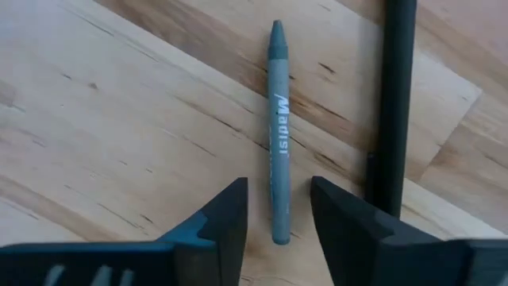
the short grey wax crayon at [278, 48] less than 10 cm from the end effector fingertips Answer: Yes
